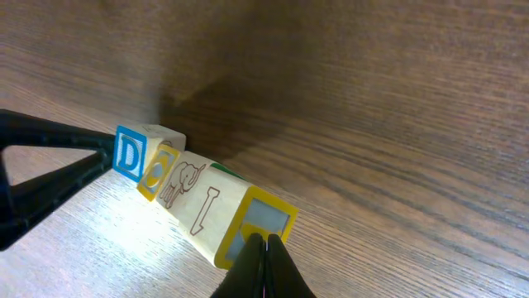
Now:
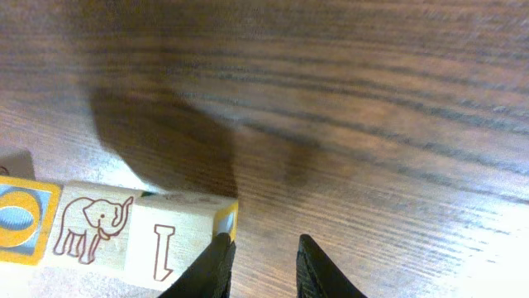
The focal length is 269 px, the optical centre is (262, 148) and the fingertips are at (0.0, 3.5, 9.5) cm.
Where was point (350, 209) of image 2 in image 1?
[392, 260]
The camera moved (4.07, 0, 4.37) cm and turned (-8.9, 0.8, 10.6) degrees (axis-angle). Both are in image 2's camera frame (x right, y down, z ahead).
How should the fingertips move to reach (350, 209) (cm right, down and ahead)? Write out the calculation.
In image 1: (392, 260)
Lens distortion: small
With the camera's turn undone = (392, 260) rotated by (8.9, -0.8, -10.6) degrees = (396, 190)
Shift in x = 396 - 350 = 46 px
Pixels from centre = 396 - 262 = 134 px
Depth = (focal length * move right - pixels from centre * move ahead) / shift = (269 * 4.07 - 134 * 4.37) / 46 = (1094.83 - 585.58) / 46 = 509.25 / 46 = 11.1 cm
Right of the camera = (x - centre x) * depth / focal length = (350 - 262) * 11.1 / 269 = 3.6 cm
Down from the camera = (y - centre y) * depth / focal length = (209 - 148) * 11.1 / 269 = 2.5 cm
From the fingertips = (right, down, depth) - fingertips = (3.6, 2.5, 11.1) - (0.0, 3.5, 9.5) = (3.6, -1.0, 1.6) cm
Would the fingertips close on that exact spot? no
